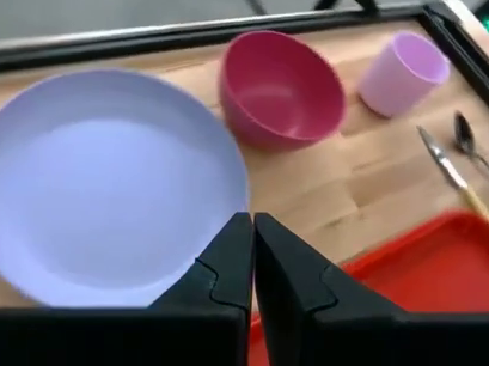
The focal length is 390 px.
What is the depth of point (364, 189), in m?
0.48
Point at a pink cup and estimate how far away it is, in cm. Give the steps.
Location: (408, 71)
Edge pixels: (371, 107), (434, 44)
Size in the image = √((434 − 371)² + (107 − 44)²) = 89 px
Actual size ≈ 11.7 cm
Distance = focal length × actual size ÷ size in the image = 390 × 11.7 ÷ 89 = 51.3 cm
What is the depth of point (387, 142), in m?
0.54
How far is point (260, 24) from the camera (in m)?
0.56
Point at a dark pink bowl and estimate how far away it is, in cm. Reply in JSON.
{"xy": [281, 91], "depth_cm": 48.8}
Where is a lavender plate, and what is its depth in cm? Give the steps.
Location: (108, 176)
Edge pixels: (4, 278), (188, 95)
Size in the image = √((188 − 4)² + (278 − 95)²) = 260 px
Actual size ≈ 24.5 cm
Distance = focal length × actual size ÷ size in the image = 390 × 24.5 ÷ 260 = 36.8 cm
